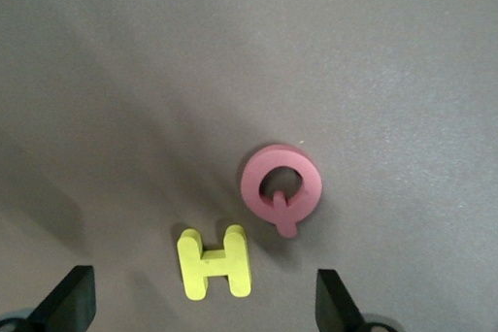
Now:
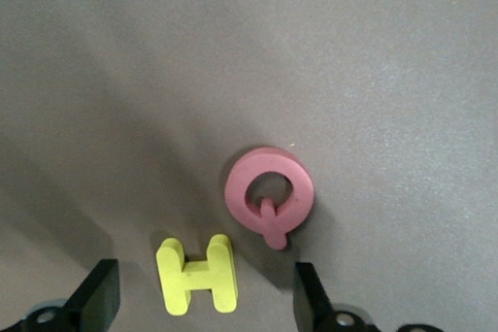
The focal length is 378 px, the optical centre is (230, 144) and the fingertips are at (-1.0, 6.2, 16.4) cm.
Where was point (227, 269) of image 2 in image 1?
[242, 257]
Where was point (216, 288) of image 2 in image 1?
[232, 274]
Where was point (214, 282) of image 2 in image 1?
[230, 269]
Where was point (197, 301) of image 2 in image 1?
[214, 286]
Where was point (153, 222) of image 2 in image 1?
[174, 213]
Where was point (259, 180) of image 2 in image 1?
[272, 173]
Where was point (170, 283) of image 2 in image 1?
[189, 271]
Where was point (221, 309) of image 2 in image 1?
[237, 293]
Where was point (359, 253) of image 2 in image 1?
[363, 241]
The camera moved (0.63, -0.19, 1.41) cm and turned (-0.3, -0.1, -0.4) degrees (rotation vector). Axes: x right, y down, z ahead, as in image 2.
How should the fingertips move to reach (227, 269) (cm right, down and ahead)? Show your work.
Same point in image 1: (242, 257)
Lens distortion: small
With the camera's turn undone = (242, 257) rotated by (0.3, 0.1, 0.4) degrees = (242, 255)
Disparity in x = 242 − 227 = 15 px
Pixels from centre = 242 − 230 = 12 px
Depth = (focal length × move right − pixels from centre × move ahead) / disparity = (378 × 0.63 − 12 × 1.41) / 15 = (238.14 − 16.92) / 15 = 221.22 / 15 = 14.7 cm
Right of the camera = (x − centre x) × depth / focal length = (227 − 230) × 14.7 / 378 = -0.1 cm
Down from the camera = (y − centre y) × depth / focal length = (269 − 144) × 14.7 / 378 = 4.9 cm
From the fingertips = (right, down, depth) − fingertips = (-0.1, 4.9, 14.7) − (-1.0, 6.2, 16.4) = (0.9, -1.3, -1.7) cm
Would closing now pinch that exact spot? maybe
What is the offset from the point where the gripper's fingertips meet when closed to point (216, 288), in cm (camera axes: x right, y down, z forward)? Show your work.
Same point in image 1: (232, 274)
Lens distortion: small
With the camera's turn undone = (232, 274) rotated by (0.3, 0.1, 0.4) degrees = (232, 272)
Disparity in x = 232 − 216 = 16 px
Pixels from centre = 232 − 230 = 2 px
Depth = (focal length × move right − pixels from centre × move ahead) / disparity = (378 × 0.63 − 2 × 1.41) / 16 = (238.14 − 2.82) / 16 = 235.32 / 16 = 14.7 cm
Right of the camera = (x − centre x) × depth / focal length = (216 − 230) × 14.7 / 378 = -0.5 cm
Down from the camera = (y − centre y) × depth / focal length = (288 − 144) × 14.7 / 378 = 5.6 cm
From the fingertips = (right, down, depth) − fingertips = (-0.5, 5.6, 14.7) − (-1.0, 6.2, 16.4) = (0.5, -0.6, -1.7) cm
Would closing now pinch that exact spot? yes
